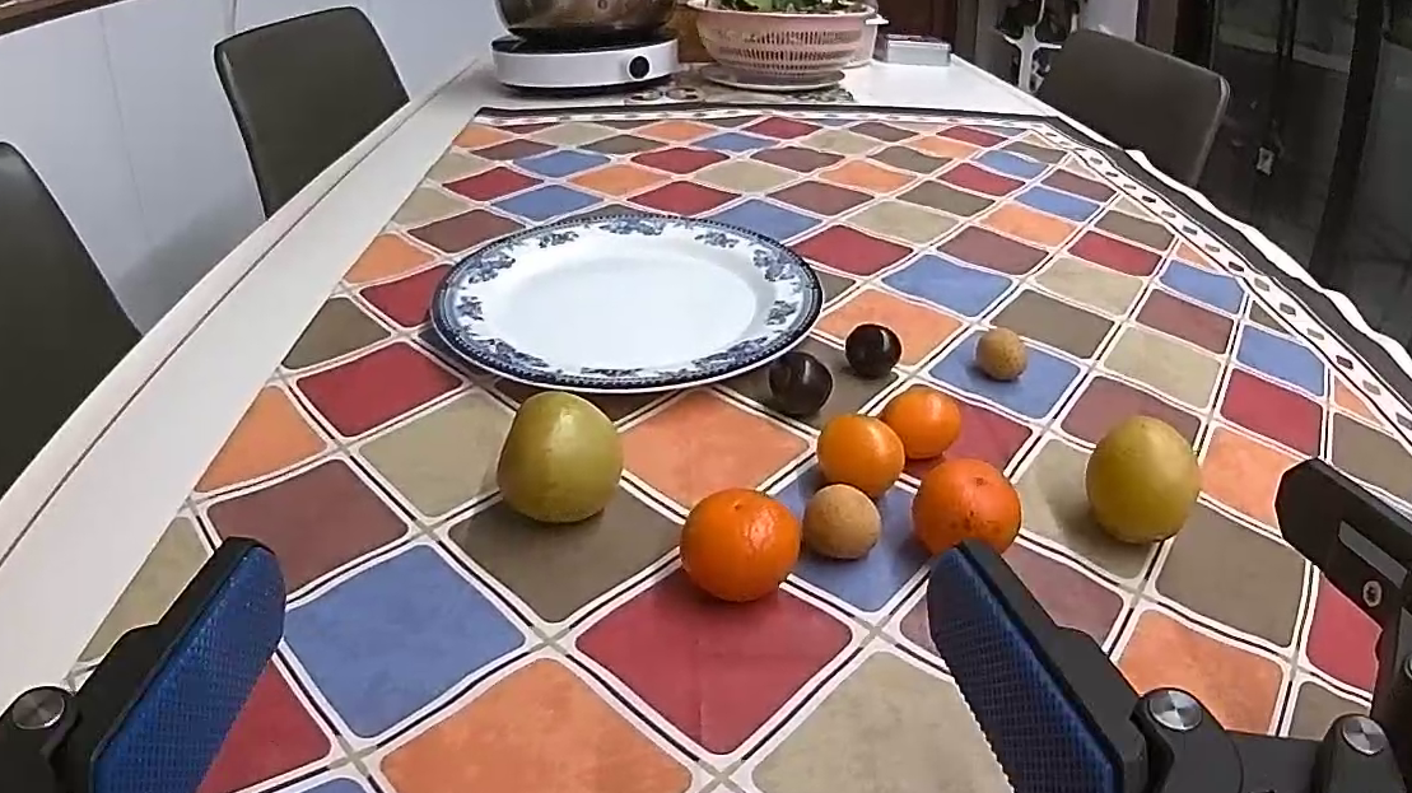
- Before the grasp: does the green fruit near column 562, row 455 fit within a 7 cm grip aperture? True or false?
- true
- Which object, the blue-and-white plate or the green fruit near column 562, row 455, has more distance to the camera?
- the blue-and-white plate
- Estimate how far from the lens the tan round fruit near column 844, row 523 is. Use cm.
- ~26.1 cm
